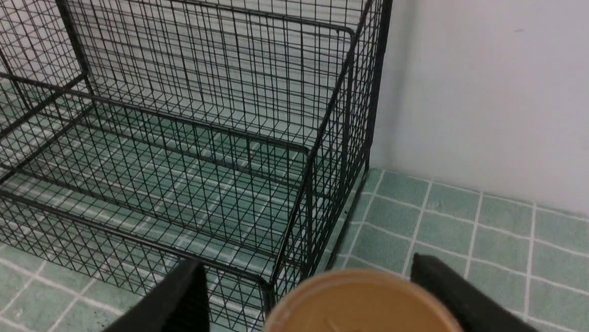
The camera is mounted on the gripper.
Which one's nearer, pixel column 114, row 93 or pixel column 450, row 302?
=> pixel column 450, row 302
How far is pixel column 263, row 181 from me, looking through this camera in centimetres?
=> Around 48.2 cm.
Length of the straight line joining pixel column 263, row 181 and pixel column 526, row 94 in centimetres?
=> approx 25.6 cm
